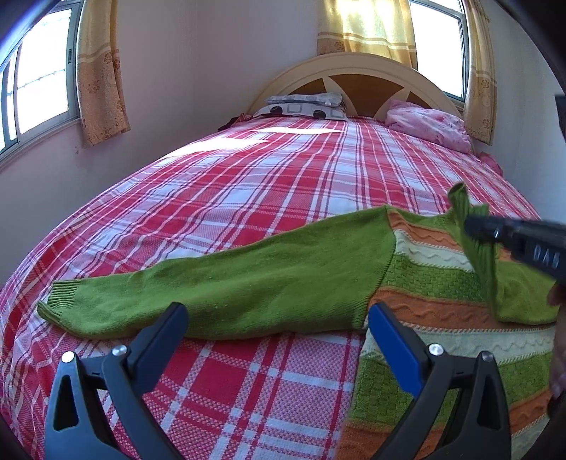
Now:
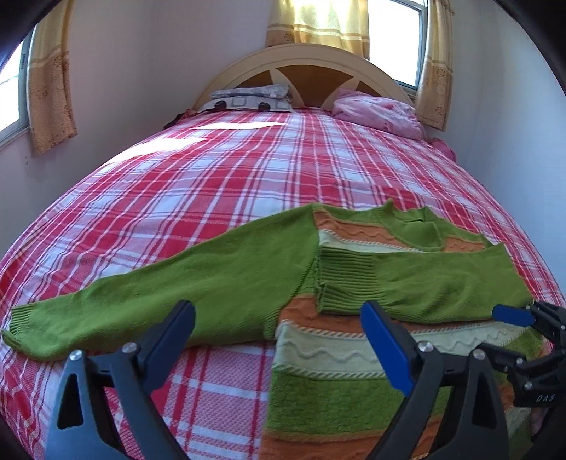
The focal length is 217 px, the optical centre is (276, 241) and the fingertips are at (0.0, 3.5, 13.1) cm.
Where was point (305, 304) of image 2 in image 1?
[389, 296]
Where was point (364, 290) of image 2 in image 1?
[439, 288]
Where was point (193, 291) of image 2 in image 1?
[275, 278]
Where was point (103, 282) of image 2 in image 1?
[170, 264]
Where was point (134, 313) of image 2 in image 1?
[209, 295]
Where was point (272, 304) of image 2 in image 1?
[360, 294]
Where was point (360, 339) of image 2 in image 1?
[434, 333]
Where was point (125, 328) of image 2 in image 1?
[200, 310]
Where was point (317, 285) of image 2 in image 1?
[397, 279]
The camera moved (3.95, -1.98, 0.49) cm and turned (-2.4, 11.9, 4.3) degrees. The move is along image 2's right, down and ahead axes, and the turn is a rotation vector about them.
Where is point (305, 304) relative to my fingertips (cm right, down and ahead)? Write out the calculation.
Same point in image 1: (389, 296)
Lens distortion: too large to triangulate
Estimated depth ≈ 18.1 cm
Right of the camera ≈ 2.6 cm
Down from the camera ≈ 5.5 cm
Offset = (right, down, depth) - fingertips = (2.6, 5.5, 18.1) - (0.0, 3.5, 13.1) = (2.6, 2.0, 5.0) cm
Between the fingers? no
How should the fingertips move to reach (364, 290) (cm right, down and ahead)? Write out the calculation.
Same point in image 1: (439, 288)
Lens distortion: too large to triangulate
Estimated depth ≈ 19.8 cm
Right of the camera ≈ 8.8 cm
Down from the camera ≈ 4.9 cm
Offset = (right, down, depth) - fingertips = (8.8, 4.9, 19.8) - (0.0, 3.5, 13.1) = (8.8, 1.4, 6.7) cm
Between the fingers? no
